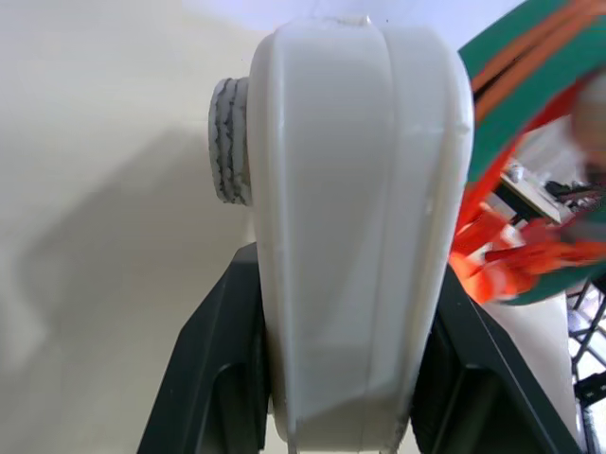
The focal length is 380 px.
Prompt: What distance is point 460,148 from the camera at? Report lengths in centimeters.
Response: 5.6

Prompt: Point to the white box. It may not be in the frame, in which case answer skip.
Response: 349,218

